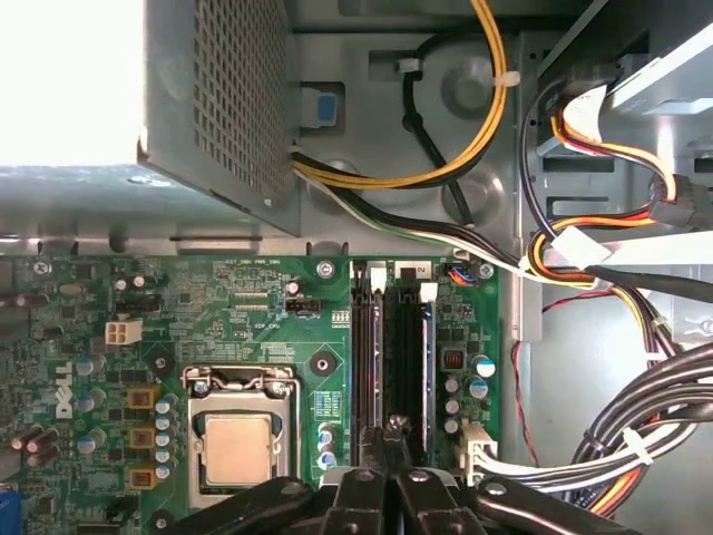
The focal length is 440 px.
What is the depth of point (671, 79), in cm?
12.0
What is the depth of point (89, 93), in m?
0.06
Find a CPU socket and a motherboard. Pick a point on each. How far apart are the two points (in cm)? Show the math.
CPU socket: pixel (243, 407), depth ≈ 19.8 cm
Motherboard: pixel (172, 383), depth ≈ 20.2 cm
Gap in the image plane ≈ 3.5 cm
Depth gap = 20.2 − 19.8 = 0.4 cm
Distance = √(gap in the image plane² + depth gap²) = √(3.5² + 0.4²) = 3.5 cm
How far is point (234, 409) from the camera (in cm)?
19.9
